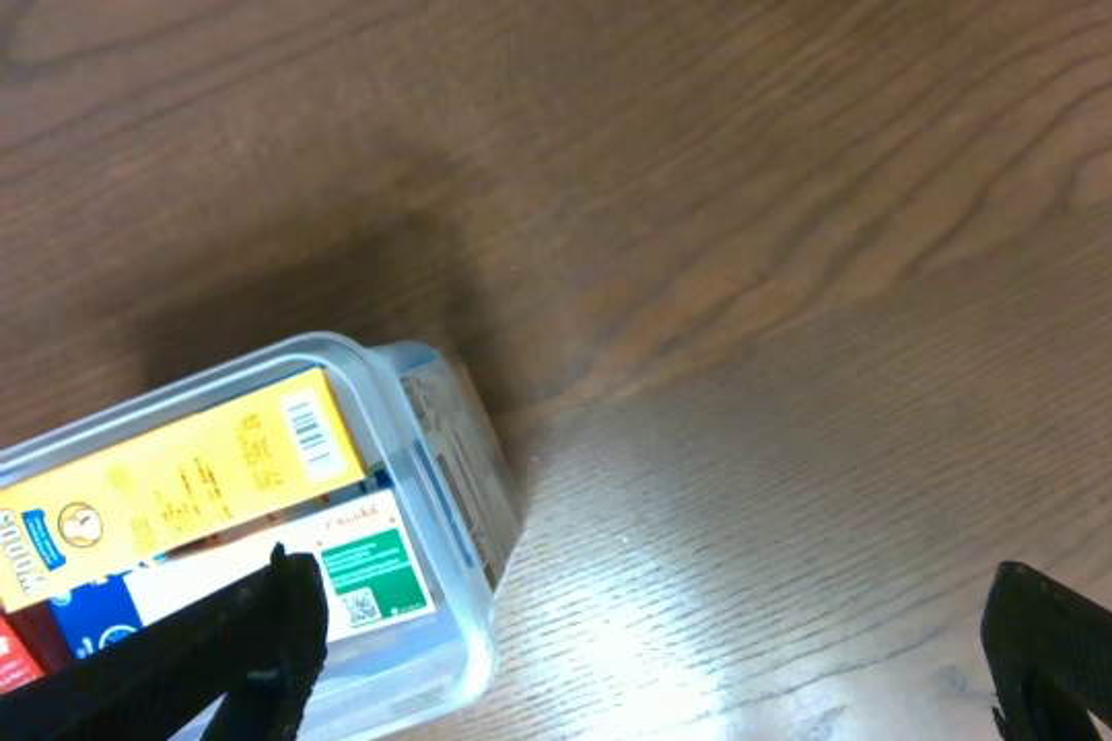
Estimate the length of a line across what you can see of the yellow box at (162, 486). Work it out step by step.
Real span ≈ 3.8 cm
Edge pixels: (143, 435), (183, 541)
Apparent span = √((183 − 143)² + (541 − 435)²) = 113 px
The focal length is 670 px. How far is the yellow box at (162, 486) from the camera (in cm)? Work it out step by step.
Distance from the camera = focal length × real span / apparent span = 670 × 3.8 / 113 = 22.5 cm
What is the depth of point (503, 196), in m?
0.292
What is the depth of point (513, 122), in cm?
28.7
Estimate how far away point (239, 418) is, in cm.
21.7
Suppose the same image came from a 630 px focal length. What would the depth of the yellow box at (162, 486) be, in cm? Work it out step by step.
Distance from the camera = focal length × real span / apparent span = 630 × 3.8 / 113 = 21.2 cm
